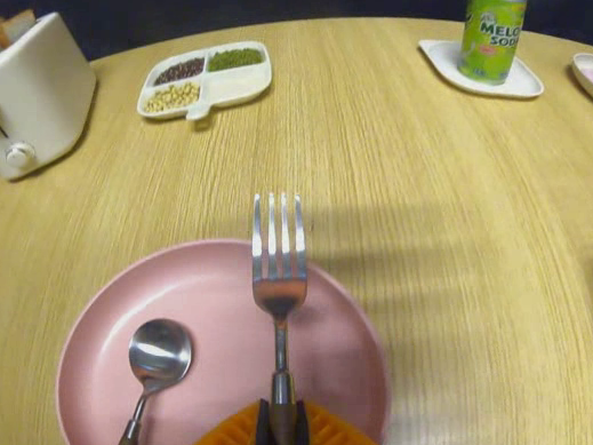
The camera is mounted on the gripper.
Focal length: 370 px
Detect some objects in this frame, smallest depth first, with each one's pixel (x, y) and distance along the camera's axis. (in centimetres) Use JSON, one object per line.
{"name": "white divided dish", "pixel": [521, 82], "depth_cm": 34.7}
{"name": "white divided dish", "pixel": [237, 86], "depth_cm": 38.4}

